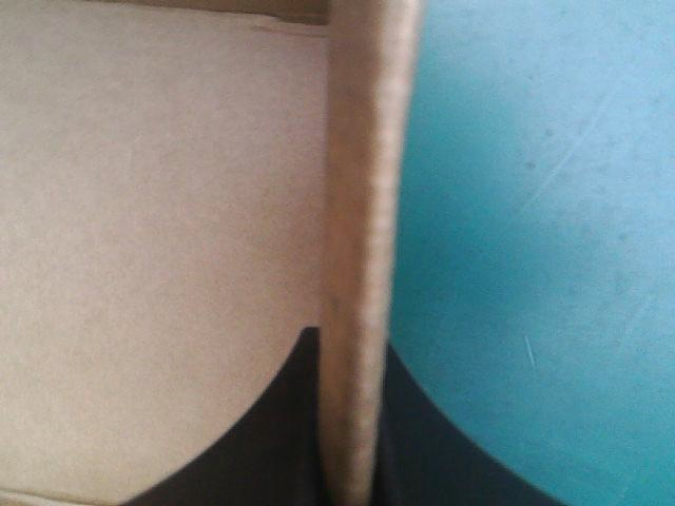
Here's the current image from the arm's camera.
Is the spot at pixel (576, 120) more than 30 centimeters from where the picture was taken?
No

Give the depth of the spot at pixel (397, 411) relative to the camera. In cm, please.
8.3

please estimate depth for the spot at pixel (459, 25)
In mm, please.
142

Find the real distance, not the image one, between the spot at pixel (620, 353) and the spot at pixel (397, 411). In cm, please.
10.0

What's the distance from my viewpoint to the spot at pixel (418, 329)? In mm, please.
164

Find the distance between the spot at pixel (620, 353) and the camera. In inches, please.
6.0

